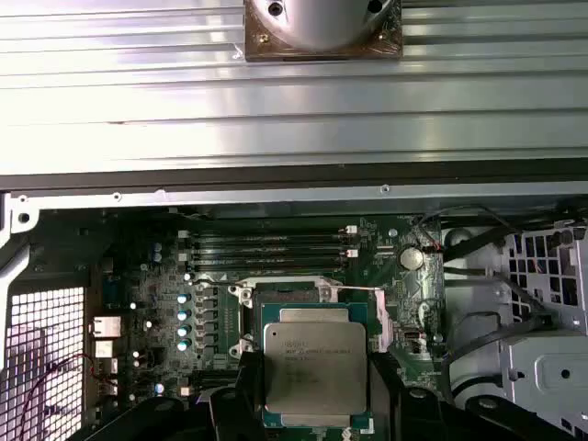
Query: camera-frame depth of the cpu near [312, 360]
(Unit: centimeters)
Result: Approximately 15.2 centimeters.
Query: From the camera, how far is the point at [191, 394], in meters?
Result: The depth is 0.313 meters.
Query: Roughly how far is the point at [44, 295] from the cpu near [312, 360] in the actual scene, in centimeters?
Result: Roughly 20.9 centimeters in a straight line.
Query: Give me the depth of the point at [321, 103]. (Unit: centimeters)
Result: Close to 36.5 centimeters.
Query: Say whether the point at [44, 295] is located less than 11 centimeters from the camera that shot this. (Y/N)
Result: N
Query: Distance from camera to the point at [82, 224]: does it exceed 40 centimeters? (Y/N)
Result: N
